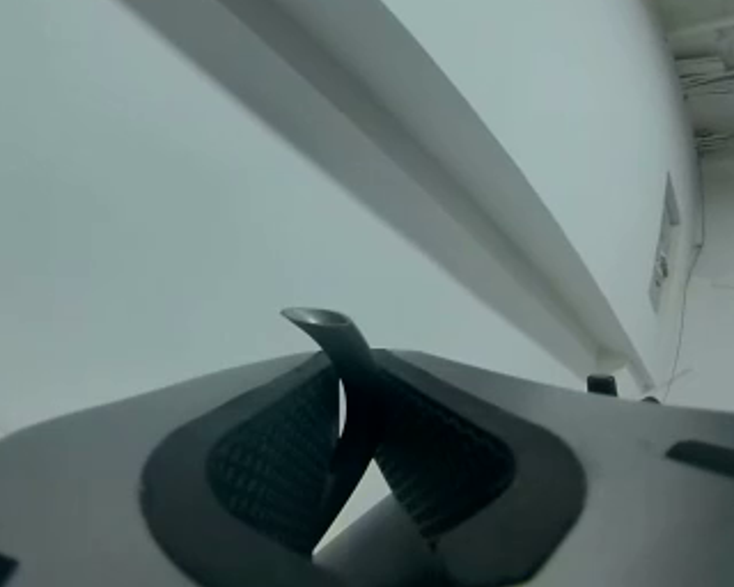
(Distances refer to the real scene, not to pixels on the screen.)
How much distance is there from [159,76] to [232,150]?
0.142m

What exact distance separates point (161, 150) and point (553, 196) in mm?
659

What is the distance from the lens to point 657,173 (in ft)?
3.588

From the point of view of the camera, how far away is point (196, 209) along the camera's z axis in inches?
16.51

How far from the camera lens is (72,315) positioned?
1.208ft

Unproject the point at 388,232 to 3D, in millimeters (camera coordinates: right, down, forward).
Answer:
(39, -105, 603)

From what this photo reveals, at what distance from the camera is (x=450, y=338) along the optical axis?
0.760 meters

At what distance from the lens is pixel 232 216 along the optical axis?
0.448 metres

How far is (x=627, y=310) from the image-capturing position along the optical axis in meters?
1.008

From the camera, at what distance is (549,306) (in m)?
0.994

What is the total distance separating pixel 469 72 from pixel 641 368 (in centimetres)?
159.4

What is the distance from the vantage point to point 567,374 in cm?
118.3

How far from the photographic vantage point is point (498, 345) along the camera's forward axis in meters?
0.873

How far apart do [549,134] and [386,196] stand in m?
0.332

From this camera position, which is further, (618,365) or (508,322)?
(618,365)

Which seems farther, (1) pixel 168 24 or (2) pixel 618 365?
(2) pixel 618 365

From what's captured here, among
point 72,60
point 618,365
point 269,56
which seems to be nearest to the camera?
point 72,60

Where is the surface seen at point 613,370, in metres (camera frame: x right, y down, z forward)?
(1.030, 0.377, 1.367)

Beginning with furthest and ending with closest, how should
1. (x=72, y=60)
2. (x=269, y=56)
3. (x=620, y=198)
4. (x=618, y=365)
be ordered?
(x=618, y=365), (x=620, y=198), (x=269, y=56), (x=72, y=60)

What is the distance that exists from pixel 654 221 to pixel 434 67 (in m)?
1.247

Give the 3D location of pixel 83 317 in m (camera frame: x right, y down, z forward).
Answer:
(-0.356, 0.053, 0.377)

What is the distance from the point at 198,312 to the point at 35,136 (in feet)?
1.025

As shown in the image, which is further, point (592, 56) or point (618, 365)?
point (618, 365)
